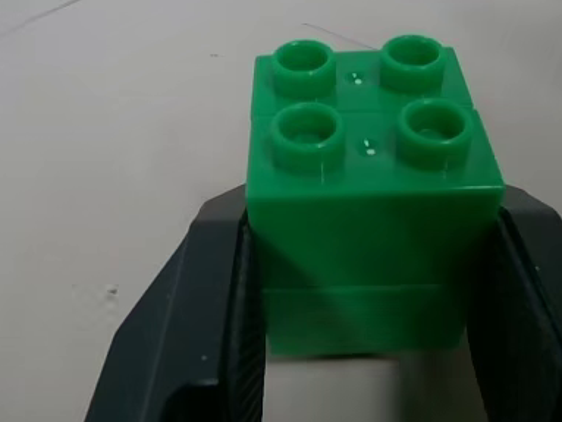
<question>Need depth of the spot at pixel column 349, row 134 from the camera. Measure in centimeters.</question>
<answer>8.0 cm</answer>
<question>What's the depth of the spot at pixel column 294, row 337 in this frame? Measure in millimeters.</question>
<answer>94 mm</answer>
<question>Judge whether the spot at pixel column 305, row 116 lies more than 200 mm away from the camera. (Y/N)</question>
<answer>N</answer>
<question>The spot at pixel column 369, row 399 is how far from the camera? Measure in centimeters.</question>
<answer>8.7 cm</answer>
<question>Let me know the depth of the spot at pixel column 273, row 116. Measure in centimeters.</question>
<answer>8.6 cm</answer>
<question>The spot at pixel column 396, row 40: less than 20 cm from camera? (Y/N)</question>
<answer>Y</answer>
